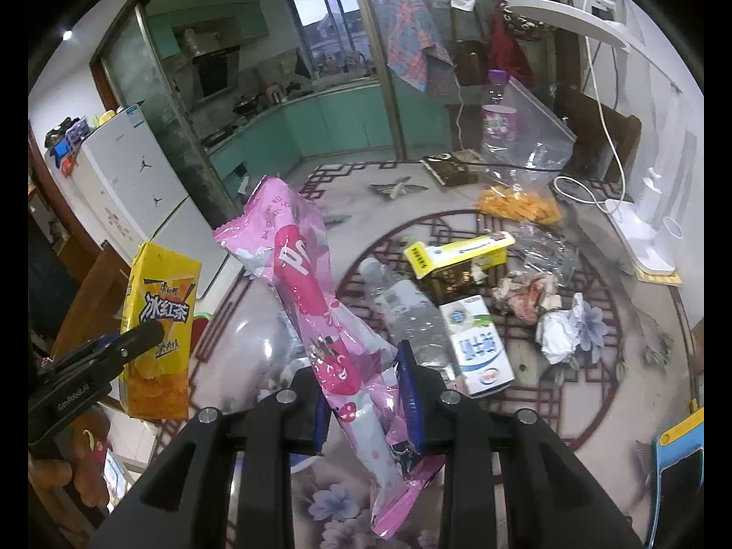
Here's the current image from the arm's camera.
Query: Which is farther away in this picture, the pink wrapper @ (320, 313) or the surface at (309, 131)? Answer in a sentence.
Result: The surface at (309, 131), it's more distant.
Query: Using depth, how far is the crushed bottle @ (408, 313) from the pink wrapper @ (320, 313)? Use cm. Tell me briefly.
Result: Straight line: 19.5 cm.
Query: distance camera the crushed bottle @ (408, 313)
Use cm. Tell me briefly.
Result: 26.8 cm.
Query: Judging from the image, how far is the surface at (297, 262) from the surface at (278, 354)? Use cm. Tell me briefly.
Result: About 29.5 cm, straight-line.
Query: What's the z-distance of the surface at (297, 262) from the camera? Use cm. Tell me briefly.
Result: Around 8.5 cm.
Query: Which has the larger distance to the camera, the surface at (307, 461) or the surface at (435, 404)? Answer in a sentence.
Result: My answer is the surface at (307, 461).
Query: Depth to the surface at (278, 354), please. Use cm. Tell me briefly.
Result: Maybe 34.1 cm.
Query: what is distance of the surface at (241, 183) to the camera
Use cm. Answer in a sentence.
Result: The depth is 178.5 cm.
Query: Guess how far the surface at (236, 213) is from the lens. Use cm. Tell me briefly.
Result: Estimated at 170.2 cm.
